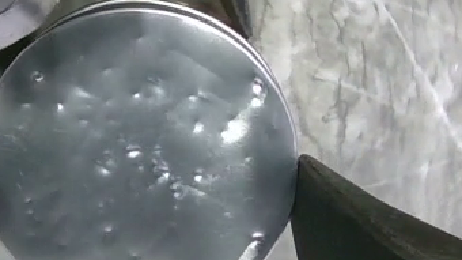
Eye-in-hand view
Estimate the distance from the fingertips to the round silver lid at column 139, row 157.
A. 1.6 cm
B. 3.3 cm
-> A
